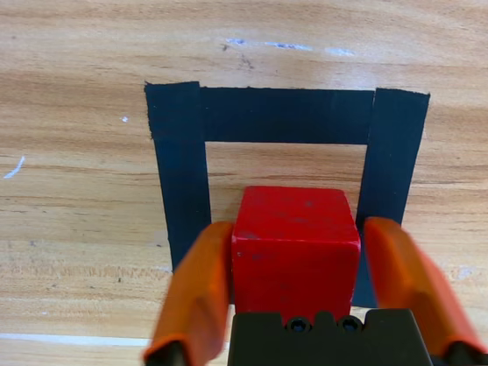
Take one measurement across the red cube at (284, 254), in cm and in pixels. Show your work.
Actual size ≈ 3.9 cm
Edges: (232, 253), (359, 257)
Size in the image = sqrt((359 - 232)^2 + (257 - 253)^2) = 127 px
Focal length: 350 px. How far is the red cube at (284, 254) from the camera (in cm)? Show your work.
Depth = focal length * actual size / size in the image = 350 * 3.9 / 127 = 10.7 cm
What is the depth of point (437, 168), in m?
0.136
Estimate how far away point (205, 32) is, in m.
0.115
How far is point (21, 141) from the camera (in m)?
0.134
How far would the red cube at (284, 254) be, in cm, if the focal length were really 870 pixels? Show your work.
Depth = focal length * actual size / size in the image = 870 * 3.9 / 127 = 26.7 cm
